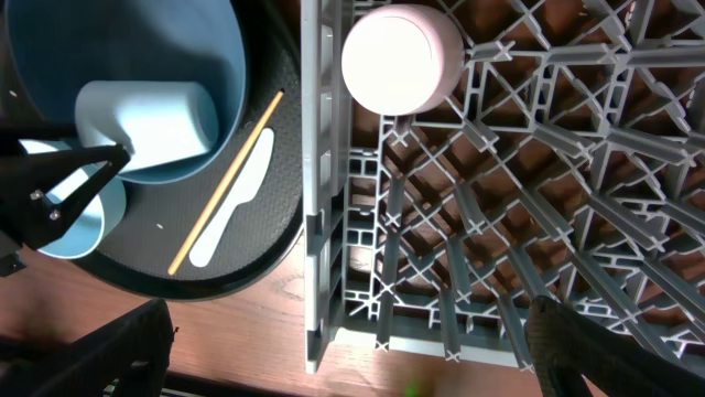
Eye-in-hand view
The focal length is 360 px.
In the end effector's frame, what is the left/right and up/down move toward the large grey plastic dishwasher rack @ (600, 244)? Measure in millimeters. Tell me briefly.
Go 206 mm to the right and 86 mm down.
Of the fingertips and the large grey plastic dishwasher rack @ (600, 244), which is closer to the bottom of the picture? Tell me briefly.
The fingertips are closer to the bottom edge than the large grey plastic dishwasher rack @ (600, 244).
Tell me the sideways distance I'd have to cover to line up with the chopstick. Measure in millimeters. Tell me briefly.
About 103 mm to the left, I think.
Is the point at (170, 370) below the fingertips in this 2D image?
Yes.
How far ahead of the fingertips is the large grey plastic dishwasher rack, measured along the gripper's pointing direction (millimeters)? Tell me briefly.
Roughly 179 mm.
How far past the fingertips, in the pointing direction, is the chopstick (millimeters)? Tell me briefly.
Close to 245 mm.
